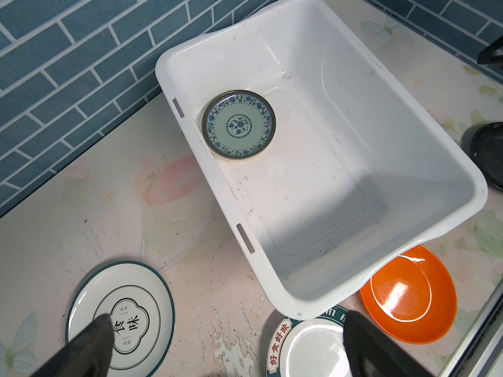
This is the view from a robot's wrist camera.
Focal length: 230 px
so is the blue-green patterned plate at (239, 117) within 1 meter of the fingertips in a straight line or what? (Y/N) Y.
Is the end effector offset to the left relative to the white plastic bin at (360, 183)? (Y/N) Y.
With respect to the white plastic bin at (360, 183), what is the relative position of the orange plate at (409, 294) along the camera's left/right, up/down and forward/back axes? 0.049 meters to the right, then 0.175 meters down, then 0.059 meters back.
